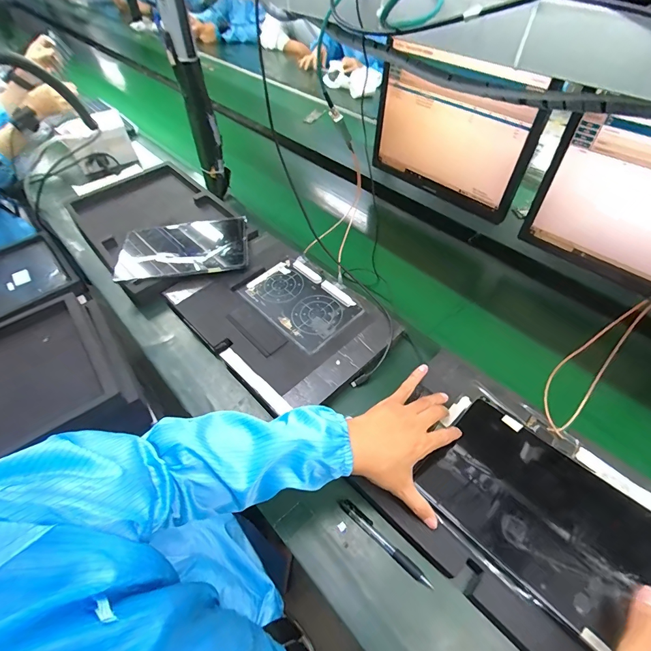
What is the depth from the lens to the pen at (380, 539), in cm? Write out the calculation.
Edge pixels: (341, 499), (432, 588)
Physical size across the view ≈ 15.9 cm
Size in pixels = √((432 − 341)² + (588 − 499)²) = 127 px
Focal length ≈ 370 px
Depth = focal length × physical size / size in pixels = 370 × 15.9 / 127 = 46.3 cm
